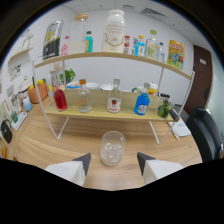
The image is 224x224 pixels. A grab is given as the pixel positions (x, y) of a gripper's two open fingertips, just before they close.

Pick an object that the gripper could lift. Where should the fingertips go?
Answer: [[98, 142], [127, 147]]

